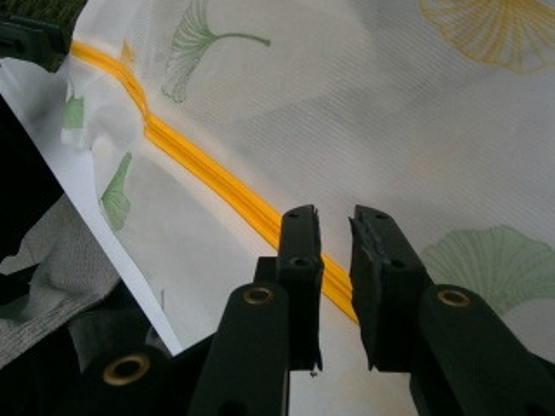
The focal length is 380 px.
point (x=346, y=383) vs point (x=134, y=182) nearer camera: point (x=346, y=383)
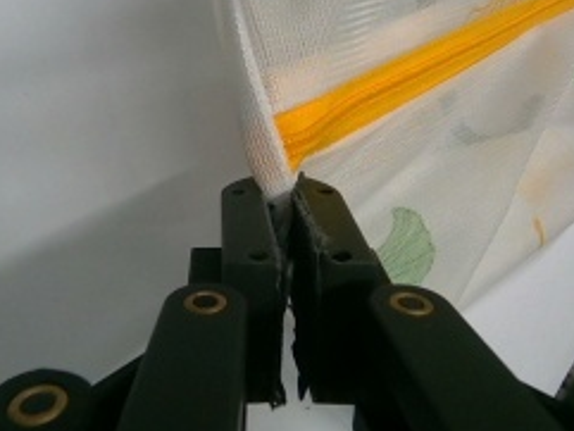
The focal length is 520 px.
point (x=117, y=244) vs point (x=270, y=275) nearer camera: point (x=270, y=275)
